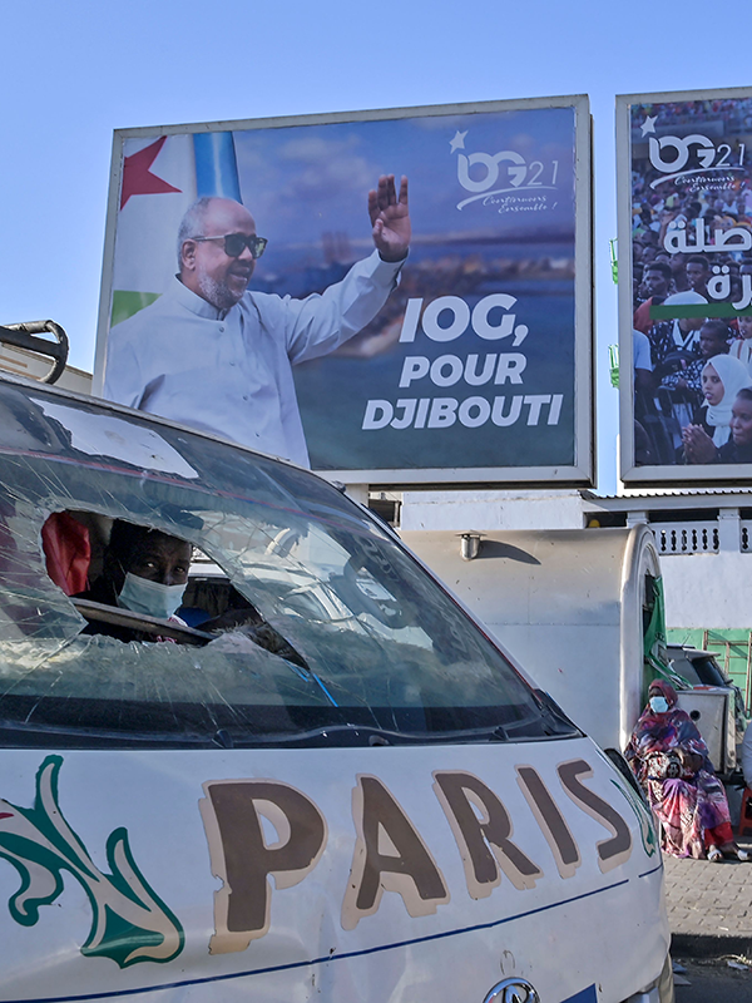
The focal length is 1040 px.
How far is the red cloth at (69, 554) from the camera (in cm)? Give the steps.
Edges: (61, 511), (71, 595)
Physical span ~ 16.7 cm
Span in pixels = sqrt((71 - 61)**2 + (595 - 511)**2) = 85 px
Depth = focal length * physical span / span in pixels = 1040 * 16.7 / 85 = 204.3 cm
